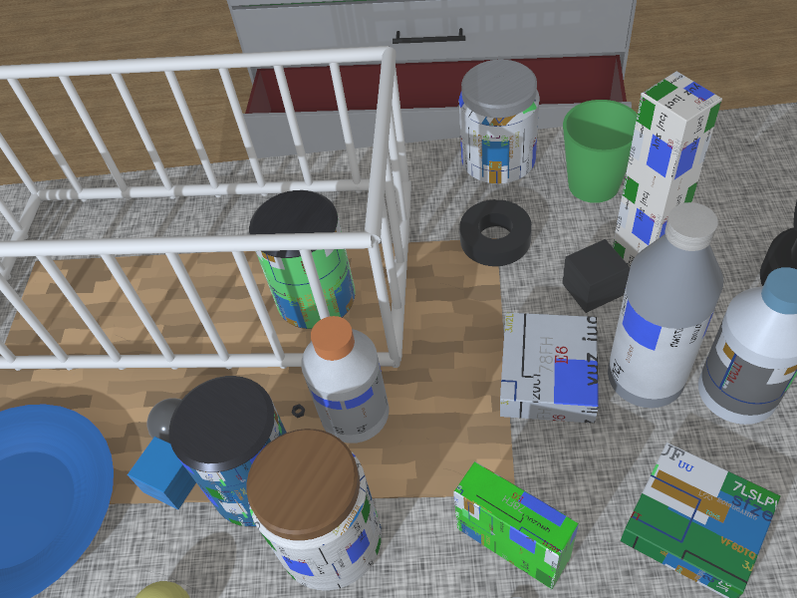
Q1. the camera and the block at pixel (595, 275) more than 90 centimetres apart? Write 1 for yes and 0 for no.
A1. 0

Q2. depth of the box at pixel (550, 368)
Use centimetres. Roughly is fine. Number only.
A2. 63

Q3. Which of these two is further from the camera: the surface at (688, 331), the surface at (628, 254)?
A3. surface at (628, 254)

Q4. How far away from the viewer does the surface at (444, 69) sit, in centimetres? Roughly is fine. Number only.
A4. 180

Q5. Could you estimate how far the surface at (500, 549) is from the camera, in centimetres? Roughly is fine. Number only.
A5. 57

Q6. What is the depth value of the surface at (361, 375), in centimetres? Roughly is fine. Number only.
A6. 58

